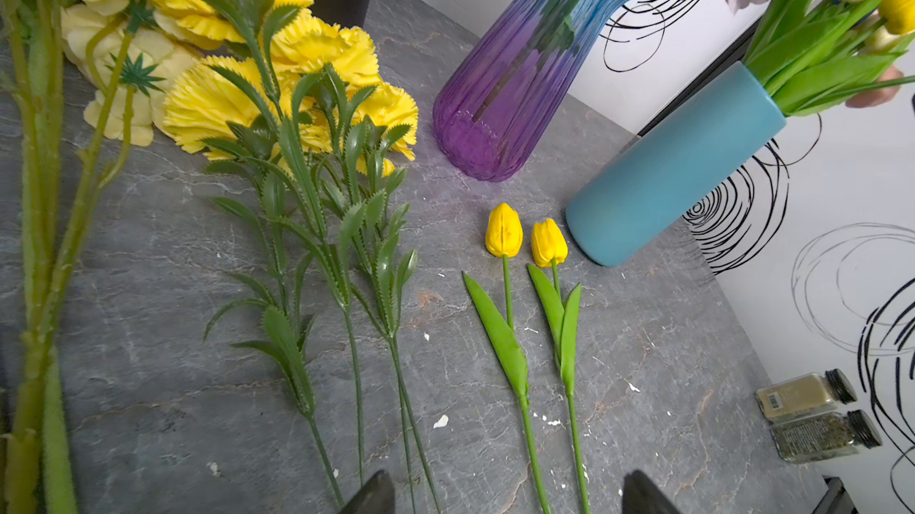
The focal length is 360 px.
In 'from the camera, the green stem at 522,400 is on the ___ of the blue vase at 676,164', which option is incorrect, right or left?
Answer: right
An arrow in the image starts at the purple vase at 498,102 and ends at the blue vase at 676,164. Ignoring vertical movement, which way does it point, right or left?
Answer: right
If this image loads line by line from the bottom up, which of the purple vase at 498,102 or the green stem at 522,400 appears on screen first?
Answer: the green stem
